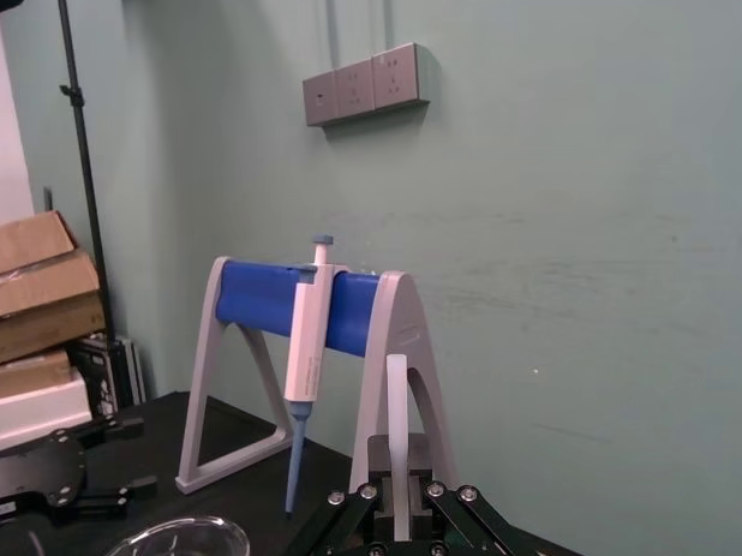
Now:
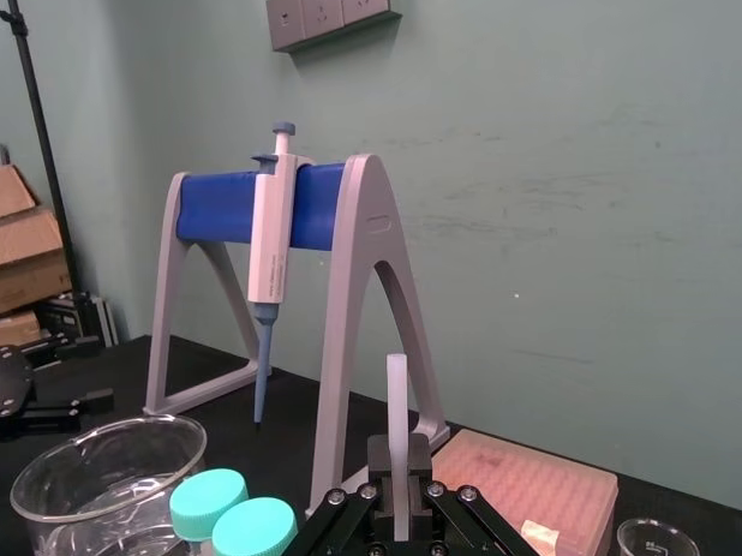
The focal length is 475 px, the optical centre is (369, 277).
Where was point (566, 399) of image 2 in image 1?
[585, 476]
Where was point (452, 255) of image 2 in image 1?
[473, 327]
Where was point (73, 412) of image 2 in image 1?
[122, 501]
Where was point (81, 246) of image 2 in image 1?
[114, 289]
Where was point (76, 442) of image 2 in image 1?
[130, 542]
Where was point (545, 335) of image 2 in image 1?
[564, 412]
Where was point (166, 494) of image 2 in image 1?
out of view
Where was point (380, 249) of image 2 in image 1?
[408, 357]
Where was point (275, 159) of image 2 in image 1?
[314, 269]
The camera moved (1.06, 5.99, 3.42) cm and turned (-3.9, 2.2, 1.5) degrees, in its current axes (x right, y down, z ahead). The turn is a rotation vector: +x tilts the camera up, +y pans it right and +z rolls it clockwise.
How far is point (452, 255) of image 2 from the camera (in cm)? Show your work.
Same point in image 1: (473, 327)
Lens distortion: small
With the camera's turn undone = (473, 327) rotated by (3.9, -2.2, -1.5) degrees = (454, 292)
Disparity in y = 292 - 255 = 37 px
Pixels from centre = 292 - 277 = 15 px
Depth = (focal length × move down - pixels from centre × move ahead) / disparity = (475 × 5.99 - 15 × 3.42) / 37 = (2845.25 - 51.3) / 37 = 2793.95 / 37 = 75.5 cm
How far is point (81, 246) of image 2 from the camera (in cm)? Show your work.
Same point in image 1: (114, 289)
Lens distortion: small
With the camera's turn undone = (114, 289) rotated by (3.9, -2.2, -1.5) degrees = (90, 264)
Disparity in y = 264 - 246 = 18 px
Pixels from centre = 264 - 277 = -13 px
Depth = (focal length × move down - pixels from centre × move ahead) / disparity = (475 × 5.99 - (-13) × 3.42) / 18 = (2845.25 - (-44.46)) / 18 = 2889.71 / 18 = 160.5 cm
